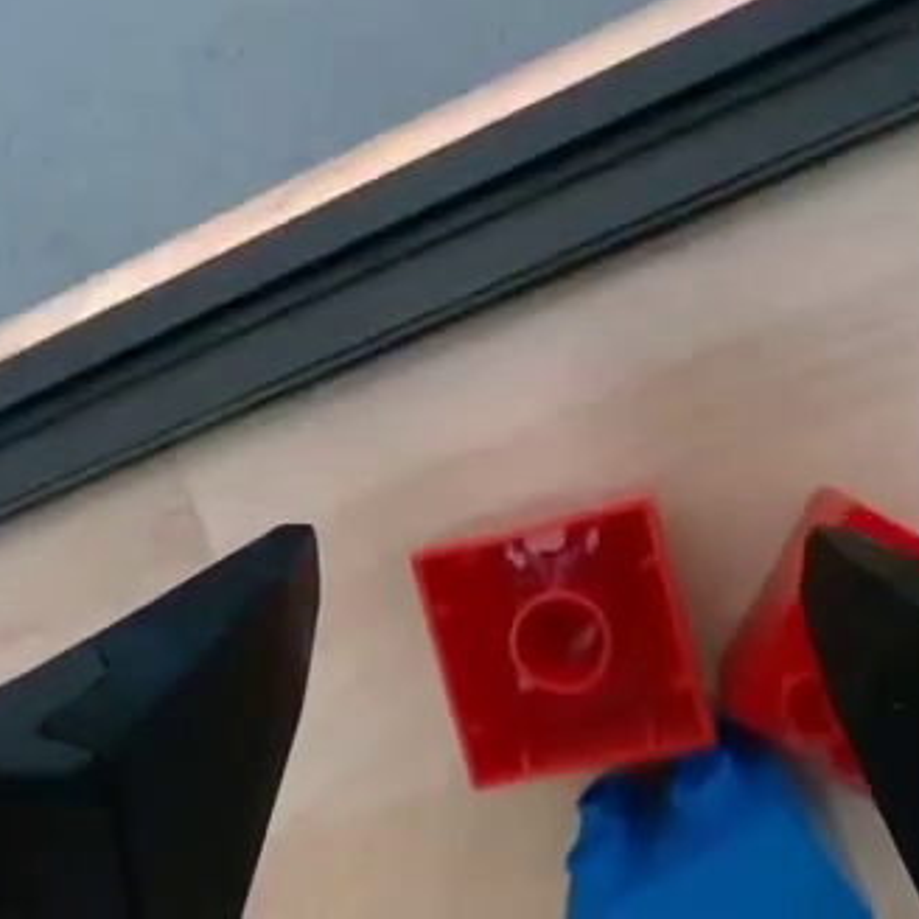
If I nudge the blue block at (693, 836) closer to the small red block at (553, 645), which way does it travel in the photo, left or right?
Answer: left
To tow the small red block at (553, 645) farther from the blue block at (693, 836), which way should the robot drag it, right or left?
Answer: left
